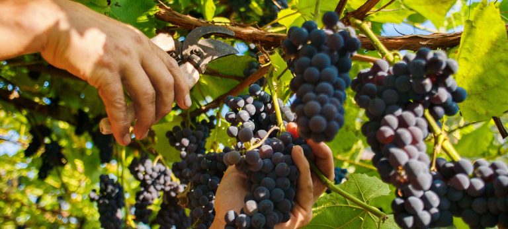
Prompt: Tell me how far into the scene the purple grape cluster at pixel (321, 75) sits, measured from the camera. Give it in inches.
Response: 30.6 in, roughly.

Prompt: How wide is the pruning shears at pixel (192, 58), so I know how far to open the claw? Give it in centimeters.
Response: About 5.6 cm, judging by the image.

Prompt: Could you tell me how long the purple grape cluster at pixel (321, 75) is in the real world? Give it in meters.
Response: It comes to about 0.136 m.

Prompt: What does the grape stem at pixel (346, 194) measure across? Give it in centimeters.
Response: Maybe 0.7 cm.

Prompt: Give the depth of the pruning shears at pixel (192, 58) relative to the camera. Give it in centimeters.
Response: Roughly 105.0 cm from the viewpoint.

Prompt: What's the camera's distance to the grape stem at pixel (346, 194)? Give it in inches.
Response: 37.2 in or so.

